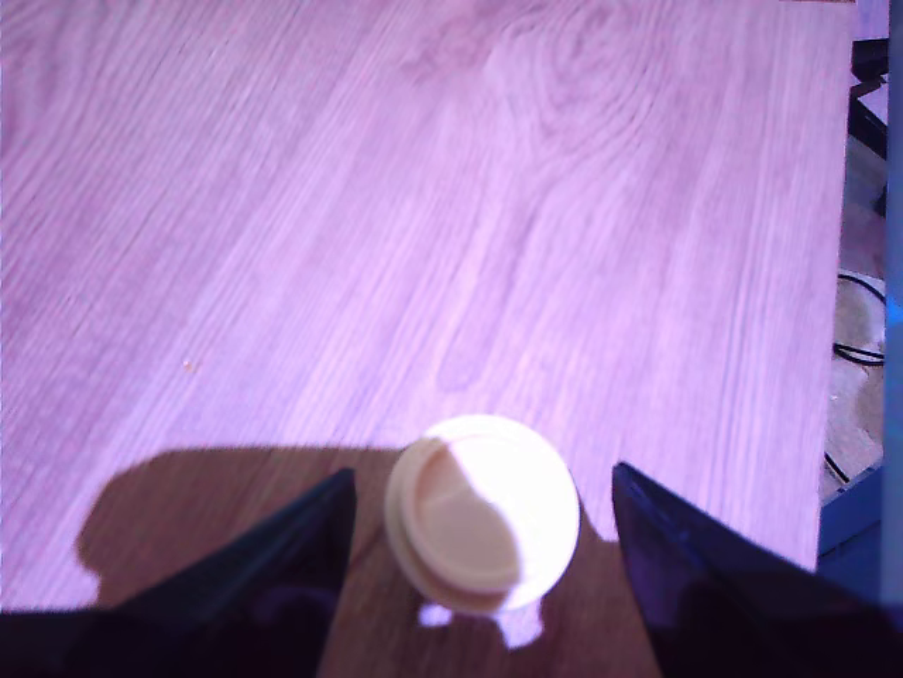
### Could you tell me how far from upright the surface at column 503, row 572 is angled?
80°

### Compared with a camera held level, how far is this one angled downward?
62°

